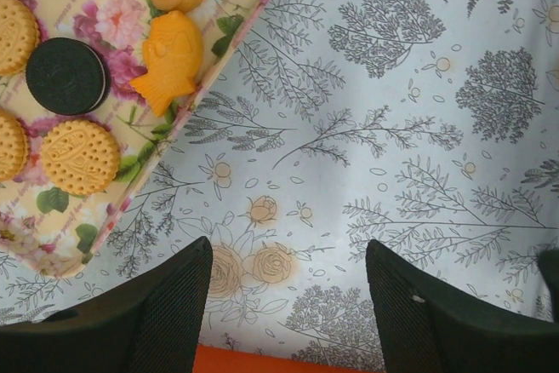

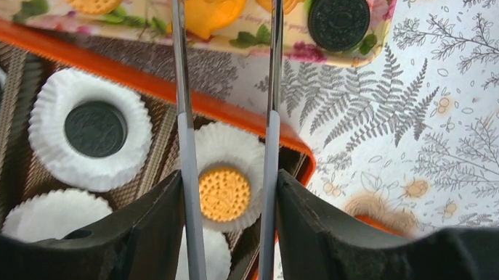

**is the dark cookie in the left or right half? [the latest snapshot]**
Left.

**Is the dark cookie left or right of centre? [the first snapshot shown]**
Left.

